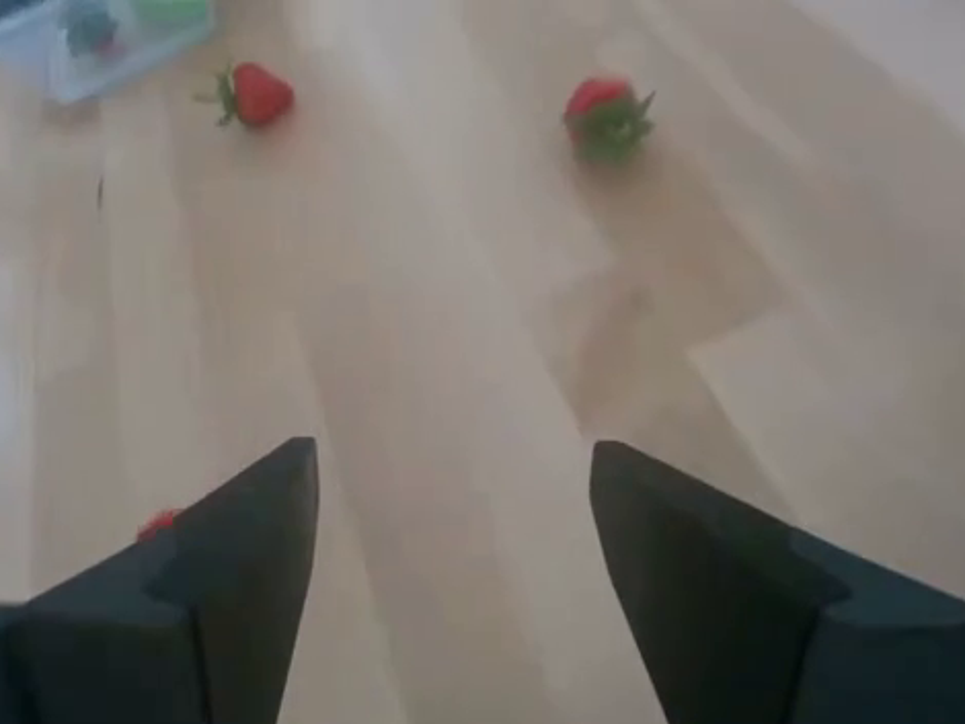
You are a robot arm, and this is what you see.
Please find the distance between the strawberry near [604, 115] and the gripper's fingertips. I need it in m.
Approximately 0.241 m
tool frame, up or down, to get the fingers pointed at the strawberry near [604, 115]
Up
